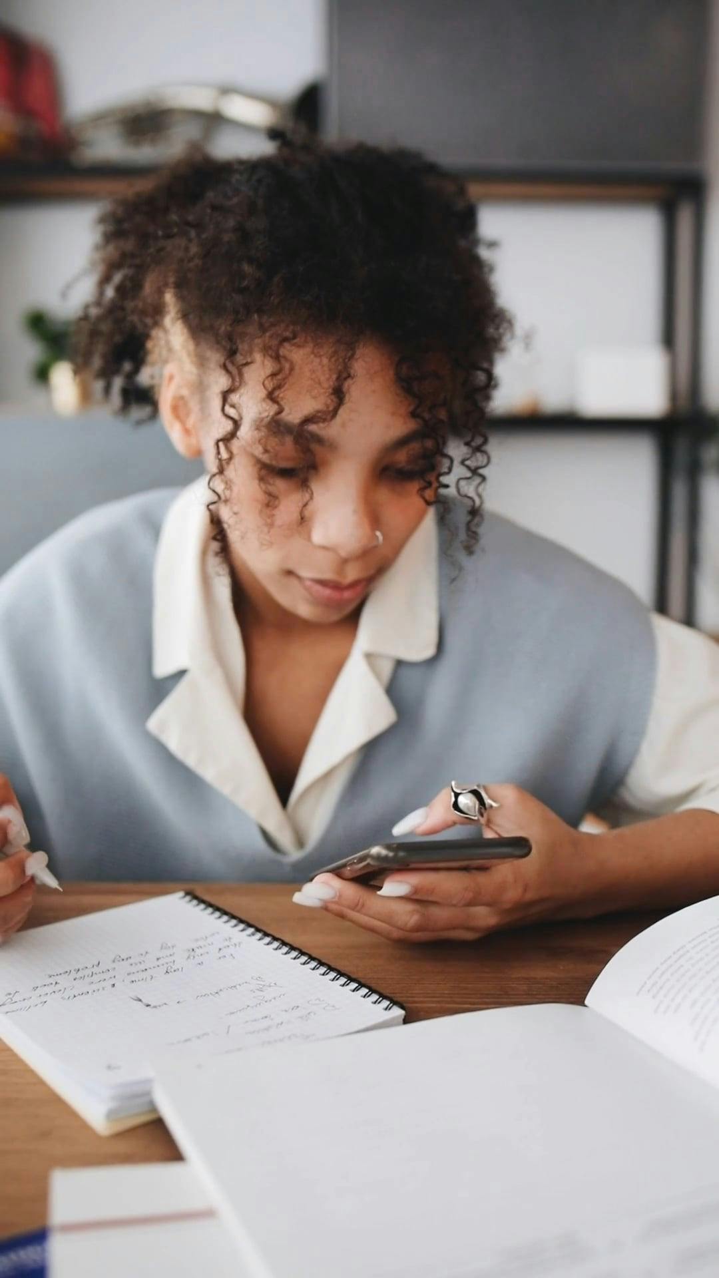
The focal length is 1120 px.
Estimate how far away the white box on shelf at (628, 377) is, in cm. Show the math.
Edges: (573, 382), (670, 382)
Real size ≈ 22.5 cm
Apparent size = 670 - 573 = 97 px
Depth = focal length × real size / apparent size = 1120 × 22.5 / 97 = 259.8 cm
